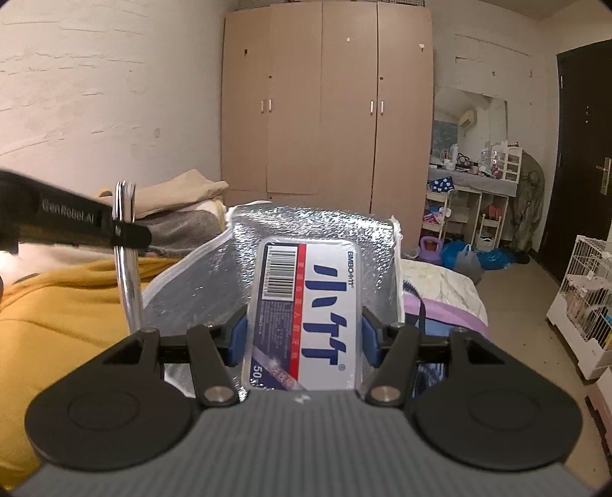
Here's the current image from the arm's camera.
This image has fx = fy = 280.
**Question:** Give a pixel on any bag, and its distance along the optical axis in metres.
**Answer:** (306,226), 0.41 m

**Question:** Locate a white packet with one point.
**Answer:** (306,306)

